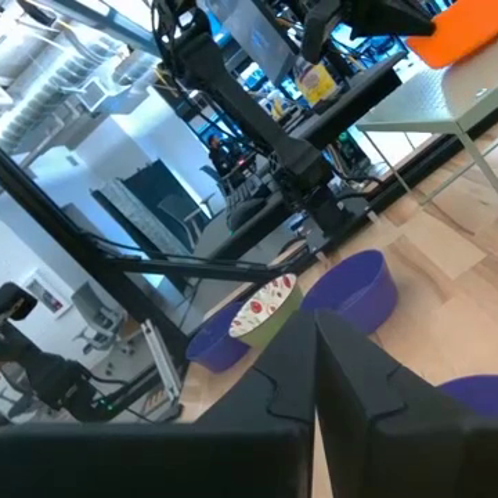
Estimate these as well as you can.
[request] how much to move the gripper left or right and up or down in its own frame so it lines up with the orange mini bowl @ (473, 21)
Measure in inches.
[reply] The gripper should go 7.1 inches to the right and 4.5 inches up.
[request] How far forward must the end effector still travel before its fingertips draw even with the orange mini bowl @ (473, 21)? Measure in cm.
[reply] 38.0 centimetres more.
